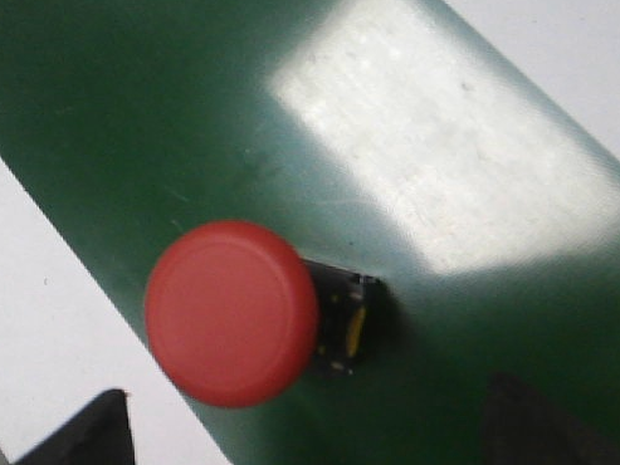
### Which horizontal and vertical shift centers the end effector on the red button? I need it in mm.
16 to the left, then 23 up

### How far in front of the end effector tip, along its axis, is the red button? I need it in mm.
10

